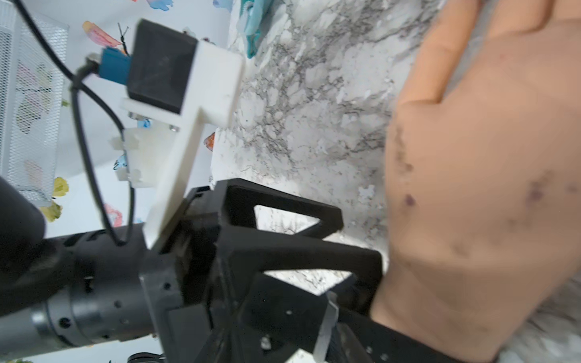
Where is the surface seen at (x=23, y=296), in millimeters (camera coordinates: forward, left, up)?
(94, 102, -41)

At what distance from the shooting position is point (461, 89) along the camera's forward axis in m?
0.112

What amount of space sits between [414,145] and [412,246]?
3.8 centimetres

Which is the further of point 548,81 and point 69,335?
point 69,335

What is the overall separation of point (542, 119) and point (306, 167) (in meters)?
0.186

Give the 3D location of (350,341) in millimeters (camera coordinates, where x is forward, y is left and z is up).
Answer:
(85, -19, -47)

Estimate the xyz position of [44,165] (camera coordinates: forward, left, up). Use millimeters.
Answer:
(462, 454, 27)

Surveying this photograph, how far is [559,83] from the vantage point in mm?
87

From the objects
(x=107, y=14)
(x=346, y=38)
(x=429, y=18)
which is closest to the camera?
(x=429, y=18)

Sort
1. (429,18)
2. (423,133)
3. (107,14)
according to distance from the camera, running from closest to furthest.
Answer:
(423,133) < (429,18) < (107,14)

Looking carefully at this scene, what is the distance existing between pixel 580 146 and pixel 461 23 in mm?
68

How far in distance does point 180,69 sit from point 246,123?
32.3 centimetres

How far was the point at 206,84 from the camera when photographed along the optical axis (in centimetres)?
11.1

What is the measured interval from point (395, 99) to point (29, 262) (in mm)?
209

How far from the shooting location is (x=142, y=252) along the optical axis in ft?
0.393

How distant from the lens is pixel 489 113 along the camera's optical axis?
0.324 feet

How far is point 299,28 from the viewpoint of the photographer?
1.011ft

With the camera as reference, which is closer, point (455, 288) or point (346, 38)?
point (455, 288)

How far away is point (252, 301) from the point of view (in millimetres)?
105

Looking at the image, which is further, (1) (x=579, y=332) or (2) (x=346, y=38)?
(2) (x=346, y=38)

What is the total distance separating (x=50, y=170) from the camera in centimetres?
46.8

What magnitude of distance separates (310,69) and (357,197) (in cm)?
14.3

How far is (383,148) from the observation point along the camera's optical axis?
0.186 metres
